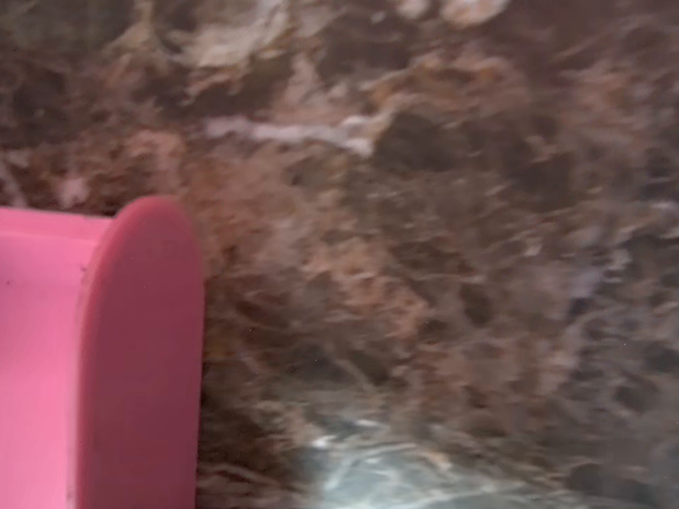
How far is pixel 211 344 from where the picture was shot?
0.399ft

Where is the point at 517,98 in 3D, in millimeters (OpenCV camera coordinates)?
(40, -32, 107)

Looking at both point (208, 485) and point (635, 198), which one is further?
point (208, 485)

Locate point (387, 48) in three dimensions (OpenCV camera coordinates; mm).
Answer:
(11, -44, 111)

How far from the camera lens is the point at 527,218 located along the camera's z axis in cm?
10.7

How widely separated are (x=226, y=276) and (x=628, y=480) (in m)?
0.11

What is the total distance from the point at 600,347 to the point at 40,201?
0.15 metres

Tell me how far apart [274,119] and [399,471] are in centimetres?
8.7

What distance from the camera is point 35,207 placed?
0.13m

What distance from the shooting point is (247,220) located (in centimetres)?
11.9

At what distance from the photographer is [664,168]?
102 millimetres

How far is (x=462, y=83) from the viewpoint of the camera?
109 mm

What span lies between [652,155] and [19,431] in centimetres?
16.4

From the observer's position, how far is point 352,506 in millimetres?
117

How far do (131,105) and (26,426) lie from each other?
0.08 metres

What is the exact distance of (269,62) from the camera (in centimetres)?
11.6

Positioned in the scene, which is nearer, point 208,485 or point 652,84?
point 652,84

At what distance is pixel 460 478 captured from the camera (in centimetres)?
11.2

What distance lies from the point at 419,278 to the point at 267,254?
0.04 metres

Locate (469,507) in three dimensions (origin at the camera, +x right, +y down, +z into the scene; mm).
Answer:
(32, 59, 112)
